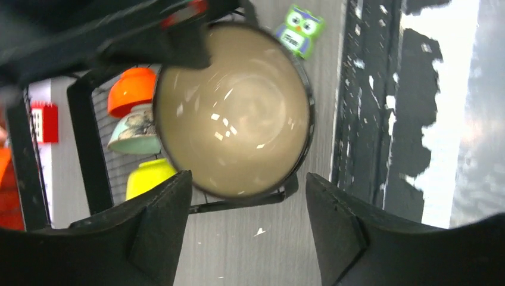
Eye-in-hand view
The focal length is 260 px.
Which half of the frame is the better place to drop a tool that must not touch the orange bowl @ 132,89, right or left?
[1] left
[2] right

[2]

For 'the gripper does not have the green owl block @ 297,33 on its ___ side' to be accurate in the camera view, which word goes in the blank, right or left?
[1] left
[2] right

[1]

